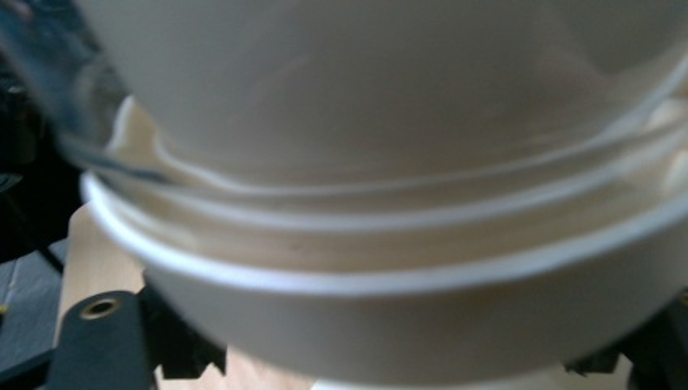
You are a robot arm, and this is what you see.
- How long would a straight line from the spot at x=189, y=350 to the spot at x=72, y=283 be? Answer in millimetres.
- 321 mm
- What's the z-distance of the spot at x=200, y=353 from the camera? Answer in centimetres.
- 6.9 cm
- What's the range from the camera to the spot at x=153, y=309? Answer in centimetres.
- 6.4 cm
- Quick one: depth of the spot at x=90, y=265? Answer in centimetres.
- 32.1 cm
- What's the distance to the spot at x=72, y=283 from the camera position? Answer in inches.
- 12.1 in
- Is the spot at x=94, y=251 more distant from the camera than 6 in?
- Yes
